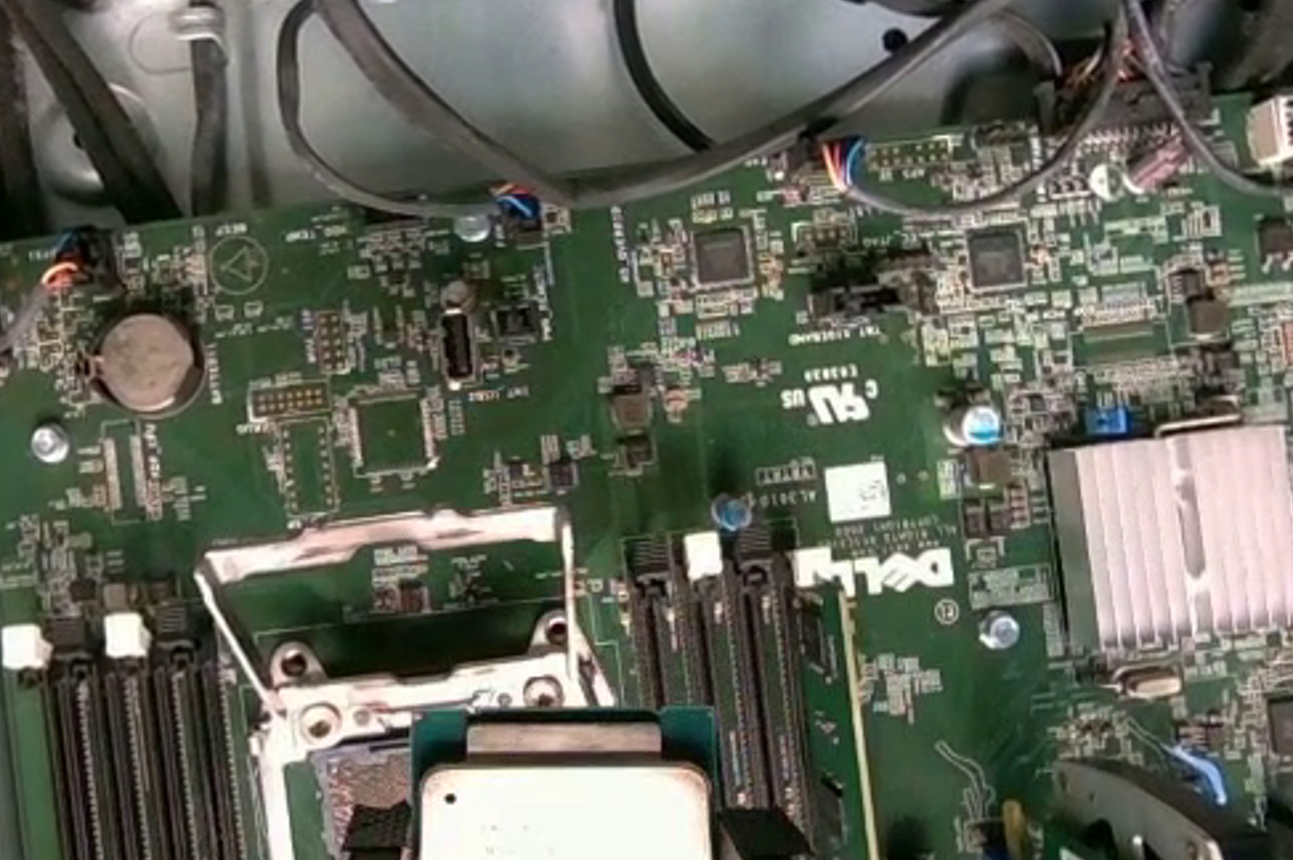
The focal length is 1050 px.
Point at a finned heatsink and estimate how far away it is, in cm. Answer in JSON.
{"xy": [1177, 529], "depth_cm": 21.0}
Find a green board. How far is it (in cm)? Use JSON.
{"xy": [327, 415], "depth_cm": 22.3}
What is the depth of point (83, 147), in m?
0.237
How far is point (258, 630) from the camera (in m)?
0.222
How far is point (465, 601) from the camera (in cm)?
22.2
